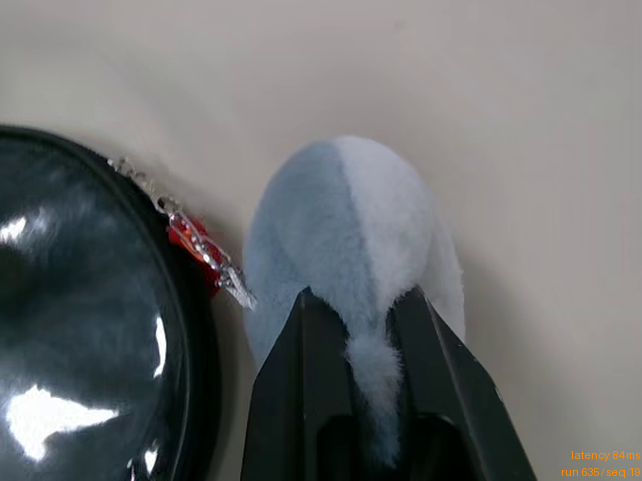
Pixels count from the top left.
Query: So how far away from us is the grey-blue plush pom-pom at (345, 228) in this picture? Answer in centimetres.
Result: 8.0
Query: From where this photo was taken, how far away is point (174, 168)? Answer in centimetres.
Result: 15.0
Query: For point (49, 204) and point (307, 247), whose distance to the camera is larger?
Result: point (49, 204)
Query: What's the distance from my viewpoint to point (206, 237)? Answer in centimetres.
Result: 13.9
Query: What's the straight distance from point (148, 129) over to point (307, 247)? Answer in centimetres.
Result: 9.7
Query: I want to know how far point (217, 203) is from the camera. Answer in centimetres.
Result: 14.5
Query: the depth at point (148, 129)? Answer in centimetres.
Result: 15.4
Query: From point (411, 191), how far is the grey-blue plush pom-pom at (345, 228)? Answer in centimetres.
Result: 1.8
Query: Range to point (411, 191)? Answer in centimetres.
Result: 9.0
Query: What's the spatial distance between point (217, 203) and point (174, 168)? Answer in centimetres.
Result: 2.0
